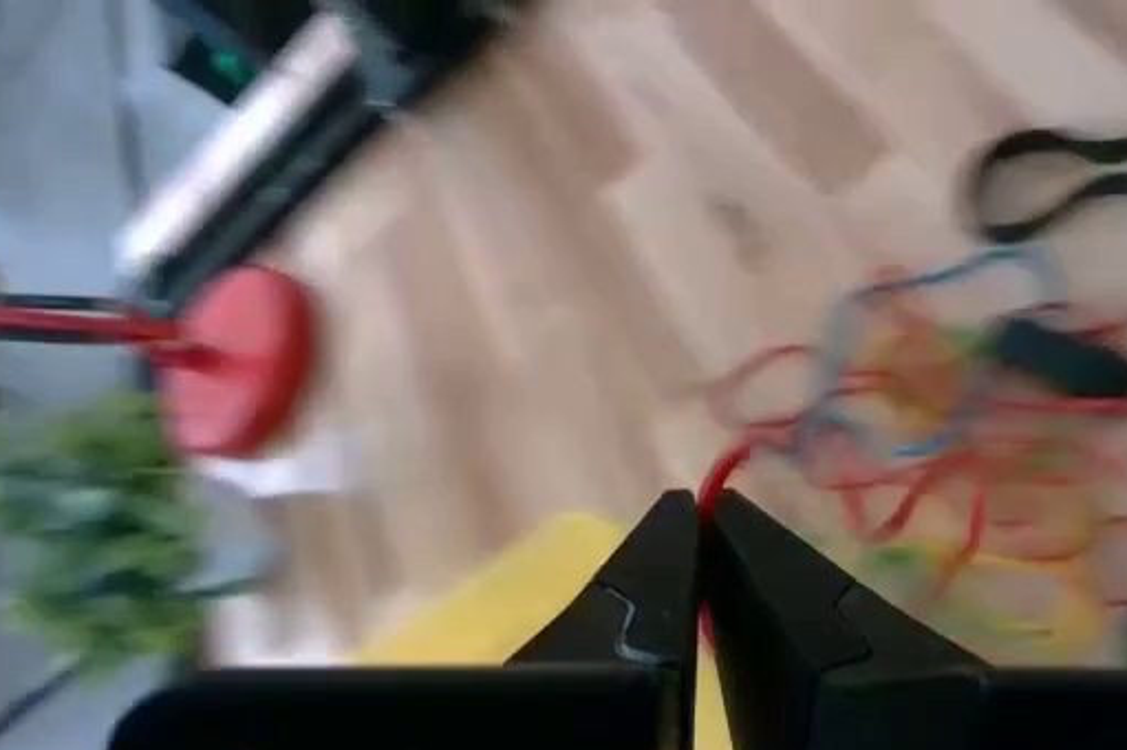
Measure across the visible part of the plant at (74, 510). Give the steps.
Actual span ≈ 14.1 cm
Edges: (53, 419), (111, 666)
Span in the image = √((111 − 53)² + (666 − 419)²) = 254 px
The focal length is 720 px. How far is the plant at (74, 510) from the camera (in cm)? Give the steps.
Depth = focal length × actual span / span in the image = 720 × 14.1 / 254 = 40.0 cm
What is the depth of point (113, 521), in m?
0.37
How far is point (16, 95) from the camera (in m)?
3.27
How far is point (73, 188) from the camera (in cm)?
276.9
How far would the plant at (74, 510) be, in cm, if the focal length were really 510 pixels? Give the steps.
Depth = focal length × actual span / span in the image = 510 × 14.1 / 254 = 28.3 cm
